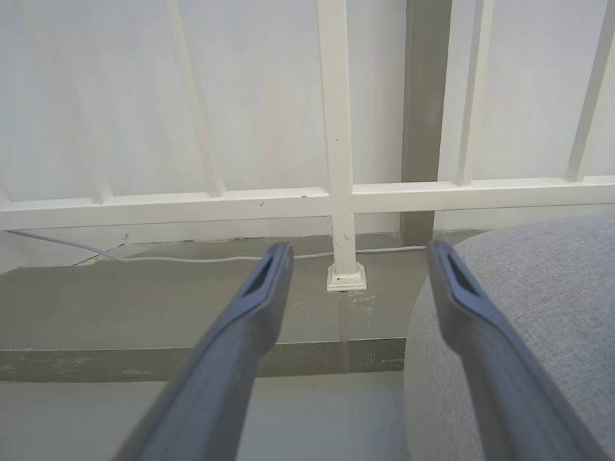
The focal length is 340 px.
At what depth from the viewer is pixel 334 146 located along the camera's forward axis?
50.9cm

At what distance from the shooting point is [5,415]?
554 millimetres

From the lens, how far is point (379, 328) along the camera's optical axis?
520mm

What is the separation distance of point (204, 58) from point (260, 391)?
24.92 inches

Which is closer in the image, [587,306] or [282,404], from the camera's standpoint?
[587,306]

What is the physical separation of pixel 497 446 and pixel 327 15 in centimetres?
49.0

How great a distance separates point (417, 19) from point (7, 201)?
2.580 ft

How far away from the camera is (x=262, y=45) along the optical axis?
676 mm

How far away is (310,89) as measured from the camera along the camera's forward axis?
70.7cm

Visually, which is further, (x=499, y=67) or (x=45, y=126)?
(x=45, y=126)

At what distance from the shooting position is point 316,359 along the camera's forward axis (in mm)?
527

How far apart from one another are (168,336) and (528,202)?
2.042 ft

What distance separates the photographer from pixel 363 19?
2.107 feet

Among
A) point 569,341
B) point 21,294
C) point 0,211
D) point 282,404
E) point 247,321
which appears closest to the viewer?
point 247,321

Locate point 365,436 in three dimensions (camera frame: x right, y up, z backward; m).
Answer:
(0.078, -0.277, -0.447)

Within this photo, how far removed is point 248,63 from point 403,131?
1.152ft

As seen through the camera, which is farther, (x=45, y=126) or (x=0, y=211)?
(x=45, y=126)

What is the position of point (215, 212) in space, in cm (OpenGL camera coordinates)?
(-14.9, 3.0, -57.5)

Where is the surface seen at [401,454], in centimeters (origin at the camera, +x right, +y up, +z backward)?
(12.0, -28.7, -42.0)

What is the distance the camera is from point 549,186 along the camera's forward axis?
49.6 centimetres

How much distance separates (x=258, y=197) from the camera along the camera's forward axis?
0.56 metres

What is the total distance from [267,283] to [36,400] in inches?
26.97

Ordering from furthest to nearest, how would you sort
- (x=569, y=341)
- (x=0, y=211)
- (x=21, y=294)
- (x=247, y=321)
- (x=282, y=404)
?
(x=21, y=294) → (x=0, y=211) → (x=282, y=404) → (x=569, y=341) → (x=247, y=321)
